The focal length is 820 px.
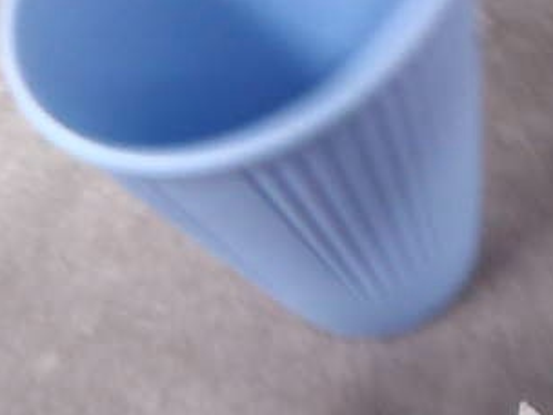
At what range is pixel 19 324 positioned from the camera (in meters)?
0.252

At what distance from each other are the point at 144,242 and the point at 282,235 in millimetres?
113

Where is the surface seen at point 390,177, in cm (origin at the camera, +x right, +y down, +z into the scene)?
(1.9, -0.5, 13.9)

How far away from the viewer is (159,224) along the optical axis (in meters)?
0.254

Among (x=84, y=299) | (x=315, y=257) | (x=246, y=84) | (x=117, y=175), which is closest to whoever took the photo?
(x=117, y=175)

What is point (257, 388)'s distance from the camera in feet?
0.707

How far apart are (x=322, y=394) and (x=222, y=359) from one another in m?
0.031

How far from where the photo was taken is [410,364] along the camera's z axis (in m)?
0.205

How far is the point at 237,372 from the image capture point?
0.720ft

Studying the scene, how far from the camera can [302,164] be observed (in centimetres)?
12.4

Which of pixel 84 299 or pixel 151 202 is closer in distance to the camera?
pixel 151 202

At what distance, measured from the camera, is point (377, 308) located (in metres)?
0.191

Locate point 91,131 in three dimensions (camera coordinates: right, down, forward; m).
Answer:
(-0.033, -0.014, 0.149)

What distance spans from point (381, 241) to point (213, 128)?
65mm

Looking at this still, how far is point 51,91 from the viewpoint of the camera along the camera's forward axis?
0.147 m

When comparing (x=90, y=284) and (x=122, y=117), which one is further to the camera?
(x=90, y=284)

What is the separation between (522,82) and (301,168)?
0.428 feet

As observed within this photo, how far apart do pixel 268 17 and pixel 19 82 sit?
7.6cm

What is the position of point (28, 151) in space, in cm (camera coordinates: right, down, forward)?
(-8.7, -1.9, 28.8)

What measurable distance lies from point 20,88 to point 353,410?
11.5 centimetres

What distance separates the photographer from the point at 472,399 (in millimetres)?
196

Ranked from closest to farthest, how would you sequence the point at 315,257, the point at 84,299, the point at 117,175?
1. the point at 117,175
2. the point at 315,257
3. the point at 84,299

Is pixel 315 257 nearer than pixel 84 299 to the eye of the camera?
Yes
